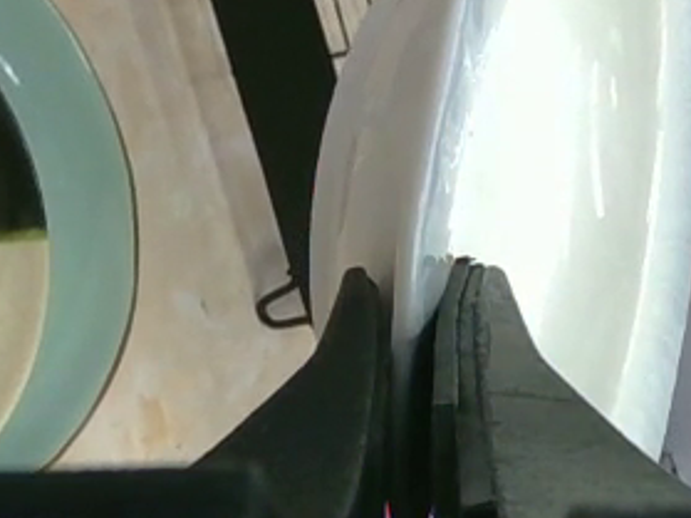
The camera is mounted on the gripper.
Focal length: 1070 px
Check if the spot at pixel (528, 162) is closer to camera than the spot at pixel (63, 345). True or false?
true
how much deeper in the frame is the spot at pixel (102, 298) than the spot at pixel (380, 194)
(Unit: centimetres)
25 cm
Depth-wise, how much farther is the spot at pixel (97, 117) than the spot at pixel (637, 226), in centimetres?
15 cm
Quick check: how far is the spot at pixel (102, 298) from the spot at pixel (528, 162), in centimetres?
21 cm
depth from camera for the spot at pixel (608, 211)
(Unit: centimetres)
24 cm
